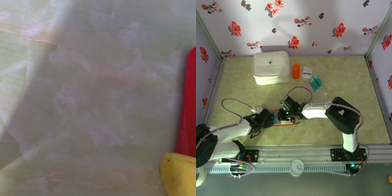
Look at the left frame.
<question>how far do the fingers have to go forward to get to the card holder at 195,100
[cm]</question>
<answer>about 1.5 cm</answer>
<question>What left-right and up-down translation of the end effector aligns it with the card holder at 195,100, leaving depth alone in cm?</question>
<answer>6.5 cm to the right, 2.3 cm up</answer>
